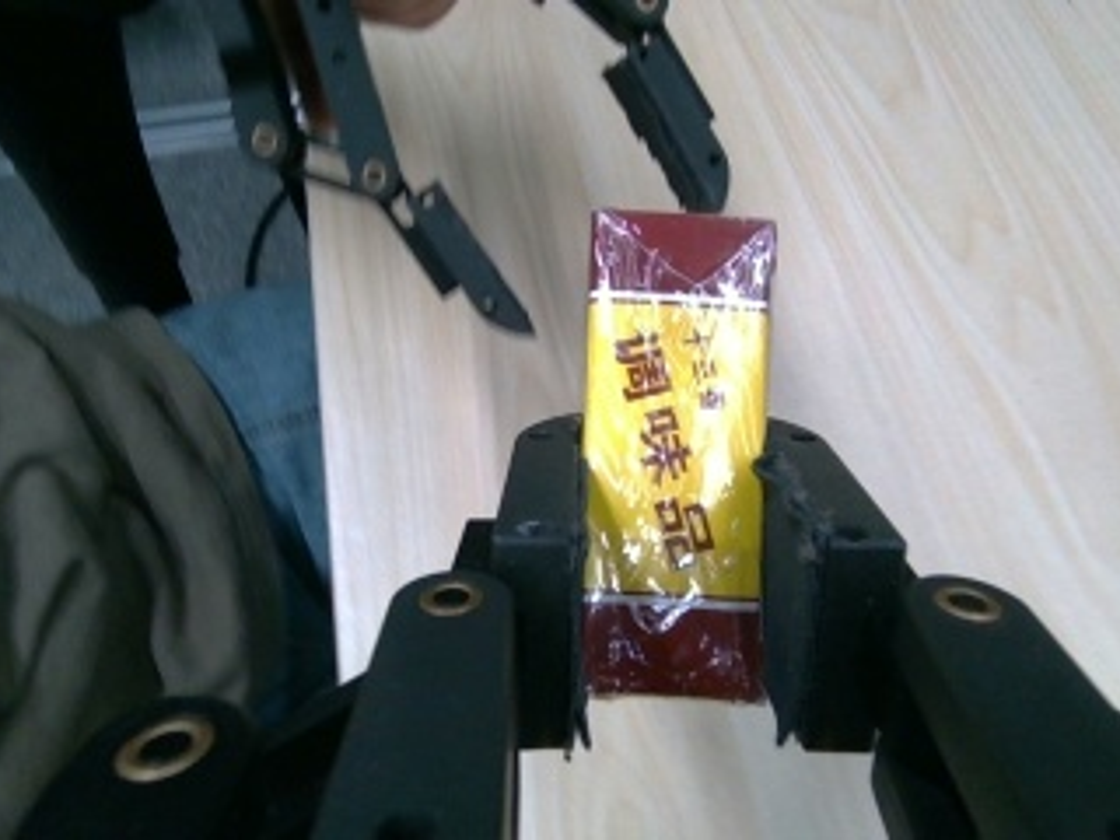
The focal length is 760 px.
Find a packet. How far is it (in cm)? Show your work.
Pixel: (684, 267)
Edge pixels: (667, 695), (683, 216)
Apparent size = √((683 − 667)² + (695 − 216)²) = 479 px
Physical size ≈ 5.9 cm
Distance = focal length × physical size ÷ apparent size = 760 × 5.9 ÷ 479 = 9.4 cm
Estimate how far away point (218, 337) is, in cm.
36.8
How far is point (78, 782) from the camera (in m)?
0.05
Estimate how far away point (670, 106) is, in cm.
16.7
